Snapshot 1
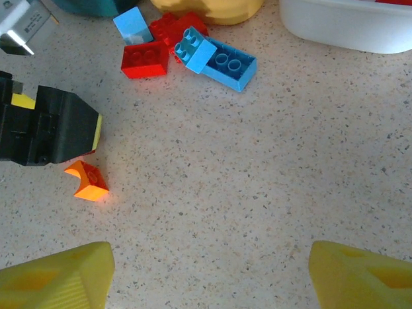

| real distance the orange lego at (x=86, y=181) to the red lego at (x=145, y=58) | 14.6 centimeters |
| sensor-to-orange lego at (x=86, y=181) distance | 25.2 centimeters |
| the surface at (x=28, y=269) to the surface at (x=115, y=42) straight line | 32.7 centimeters |
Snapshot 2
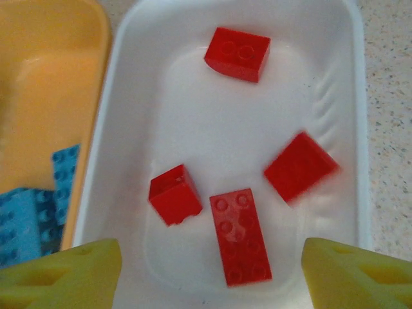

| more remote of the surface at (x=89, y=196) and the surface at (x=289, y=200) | the surface at (x=289, y=200) |
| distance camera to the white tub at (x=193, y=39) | 22.0 centimeters |
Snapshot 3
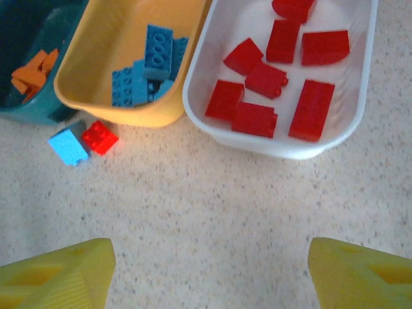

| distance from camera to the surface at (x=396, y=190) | 24.1 centimeters |
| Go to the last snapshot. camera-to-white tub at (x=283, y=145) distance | 21.2 centimeters |
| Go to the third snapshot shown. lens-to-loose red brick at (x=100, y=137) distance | 31.1 centimeters |
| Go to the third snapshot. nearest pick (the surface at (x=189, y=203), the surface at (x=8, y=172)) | the surface at (x=189, y=203) |
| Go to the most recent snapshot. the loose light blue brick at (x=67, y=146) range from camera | 30.7 centimeters |
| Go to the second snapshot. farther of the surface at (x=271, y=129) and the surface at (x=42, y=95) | the surface at (x=42, y=95) |
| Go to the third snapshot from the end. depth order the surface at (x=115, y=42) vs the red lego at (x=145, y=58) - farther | the surface at (x=115, y=42) |
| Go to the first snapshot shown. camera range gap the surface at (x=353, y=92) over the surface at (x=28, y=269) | 17.4 centimeters |
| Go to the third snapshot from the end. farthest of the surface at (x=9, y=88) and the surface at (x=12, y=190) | the surface at (x=12, y=190) |
